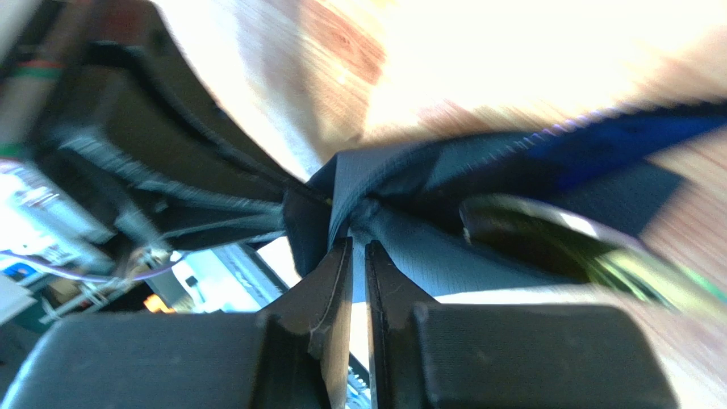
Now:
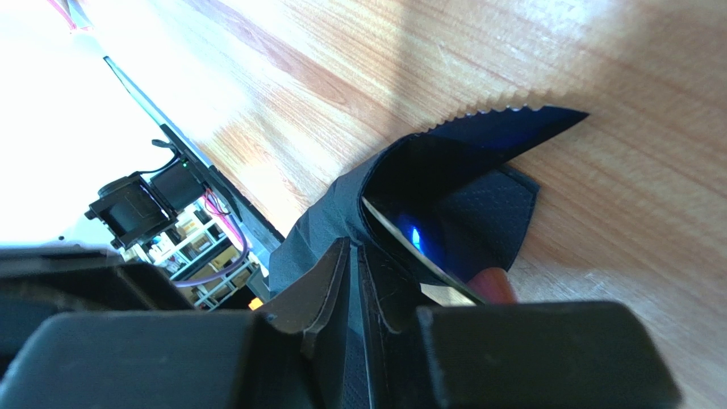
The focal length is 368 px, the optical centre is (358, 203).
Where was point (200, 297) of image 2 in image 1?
[83, 292]
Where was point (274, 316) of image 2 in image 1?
on the gripper
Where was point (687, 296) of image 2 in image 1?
out of view
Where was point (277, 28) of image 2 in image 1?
[400, 47]
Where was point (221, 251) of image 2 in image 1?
hidden
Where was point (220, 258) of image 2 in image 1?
hidden
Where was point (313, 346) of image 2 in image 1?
on the gripper
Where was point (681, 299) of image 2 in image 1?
out of view
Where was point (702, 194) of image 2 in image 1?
out of view
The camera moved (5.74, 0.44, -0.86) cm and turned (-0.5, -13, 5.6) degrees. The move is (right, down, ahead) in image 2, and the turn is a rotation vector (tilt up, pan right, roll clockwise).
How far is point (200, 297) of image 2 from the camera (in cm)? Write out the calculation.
Same point in image 1: (83, 292)
Lens distortion: small
Without the rotation = (83, 292) rotated by (0.5, 13, -5.6) degrees = (204, 297)
Shift in x = 204 - 200 = 4 px, too small to triangulate
Depth ≈ 462.8 cm
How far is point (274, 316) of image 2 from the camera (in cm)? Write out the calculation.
Same point in image 1: it moves with the camera, so can't triangulate
Depth ≈ 7.5 cm
